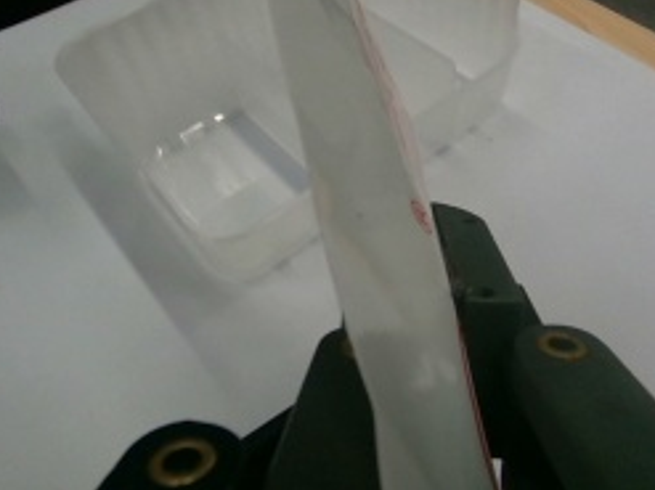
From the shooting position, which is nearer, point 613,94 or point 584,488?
point 584,488

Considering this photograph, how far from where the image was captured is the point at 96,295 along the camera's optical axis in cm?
33.0

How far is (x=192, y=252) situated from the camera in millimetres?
337

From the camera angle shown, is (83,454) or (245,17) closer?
(83,454)

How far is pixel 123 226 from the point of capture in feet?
1.16

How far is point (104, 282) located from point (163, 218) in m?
0.05

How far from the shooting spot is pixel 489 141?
35.5cm

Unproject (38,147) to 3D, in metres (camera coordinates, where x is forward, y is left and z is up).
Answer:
(0.404, 0.195, 0.067)

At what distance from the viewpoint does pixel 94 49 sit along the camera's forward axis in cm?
31.8

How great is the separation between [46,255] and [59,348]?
0.06 metres

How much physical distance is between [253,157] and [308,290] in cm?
10.7

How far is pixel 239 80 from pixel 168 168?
75 mm

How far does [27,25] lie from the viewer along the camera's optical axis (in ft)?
1.62

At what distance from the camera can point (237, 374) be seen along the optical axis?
290 mm

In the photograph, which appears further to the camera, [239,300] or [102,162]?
[102,162]

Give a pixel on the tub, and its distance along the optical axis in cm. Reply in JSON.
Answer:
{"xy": [224, 78], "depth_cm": 37.8}

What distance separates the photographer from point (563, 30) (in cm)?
40.7

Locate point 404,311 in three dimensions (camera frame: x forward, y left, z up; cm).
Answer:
(7.8, -1.0, -0.9)

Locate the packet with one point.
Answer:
(367, 207)
